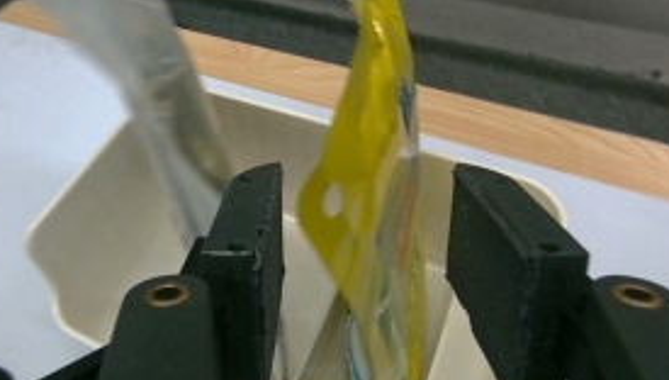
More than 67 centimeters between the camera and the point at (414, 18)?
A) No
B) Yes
B) Yes
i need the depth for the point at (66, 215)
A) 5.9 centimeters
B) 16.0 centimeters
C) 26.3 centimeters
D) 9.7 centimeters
C) 26.3 centimeters
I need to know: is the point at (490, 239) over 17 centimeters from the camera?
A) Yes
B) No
B) No
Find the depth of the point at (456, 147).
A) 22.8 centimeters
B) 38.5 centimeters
B) 38.5 centimeters
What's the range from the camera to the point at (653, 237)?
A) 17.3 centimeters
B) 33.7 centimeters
B) 33.7 centimeters
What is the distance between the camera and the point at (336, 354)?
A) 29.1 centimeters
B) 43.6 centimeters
A) 29.1 centimeters
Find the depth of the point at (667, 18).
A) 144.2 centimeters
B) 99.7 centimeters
A) 144.2 centimeters
